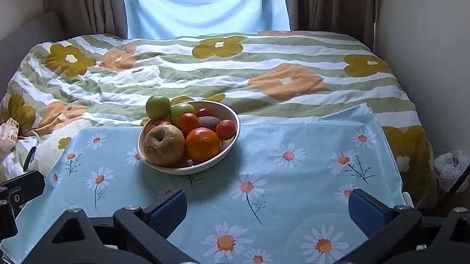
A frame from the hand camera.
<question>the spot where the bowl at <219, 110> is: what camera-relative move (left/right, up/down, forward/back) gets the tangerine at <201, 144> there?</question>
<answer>1.2 centimetres to the right / 6.4 centimetres up / 10.9 centimetres forward.</answer>
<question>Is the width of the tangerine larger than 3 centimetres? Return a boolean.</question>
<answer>True</answer>
